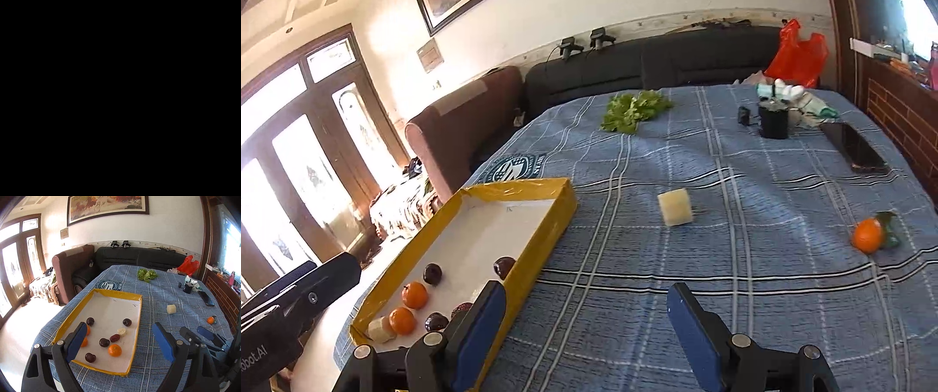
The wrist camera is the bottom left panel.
### What depth does the camera see the red date at (115, 337) at? [cm] Answer in JSON.
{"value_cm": 25}

### What depth does the camera see the round printed emblem at (109, 285) at? [cm] Answer in JSON.
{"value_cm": 53}

### What depth does the camera see pixel (160, 359) at? [cm] Answer in JSON.
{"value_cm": 20}

### What depth does the camera see the pale round slice at (122, 331) at? [cm] Answer in JSON.
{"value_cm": 27}

